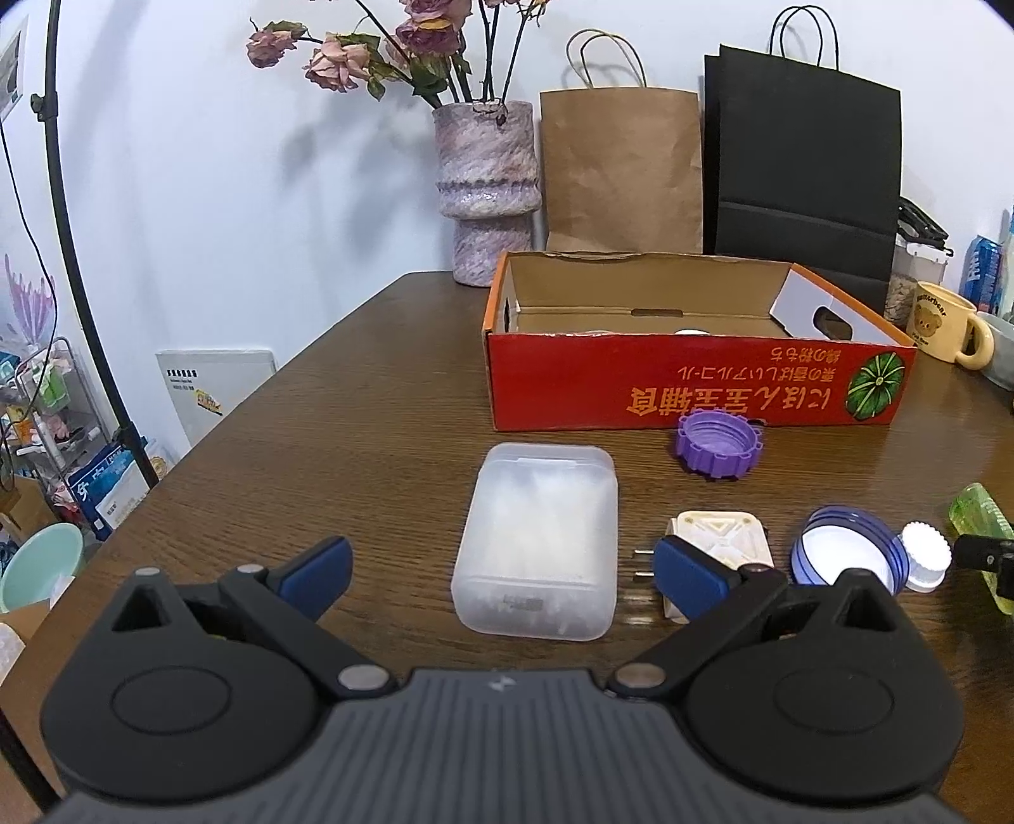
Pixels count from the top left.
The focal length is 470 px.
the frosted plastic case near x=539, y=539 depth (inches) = 7
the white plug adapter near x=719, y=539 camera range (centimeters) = 18
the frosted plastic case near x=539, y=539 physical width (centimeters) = 6
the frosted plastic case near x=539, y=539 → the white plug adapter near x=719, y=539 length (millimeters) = 76
